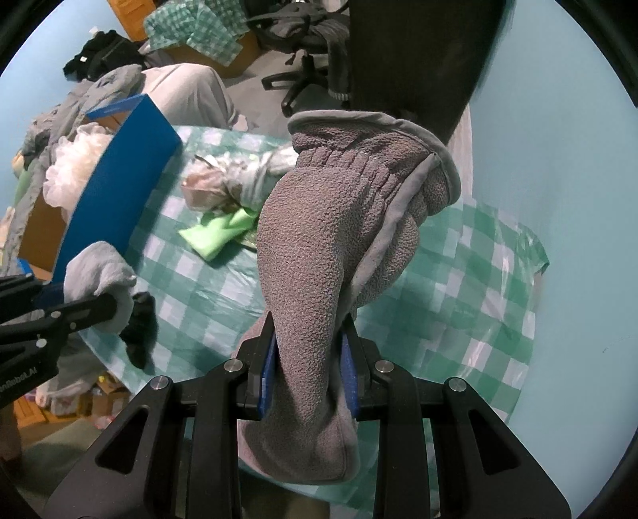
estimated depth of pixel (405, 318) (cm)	22.4
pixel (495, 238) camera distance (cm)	22.9
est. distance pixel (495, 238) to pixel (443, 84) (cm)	77.4
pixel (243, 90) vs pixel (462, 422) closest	pixel (462, 422)
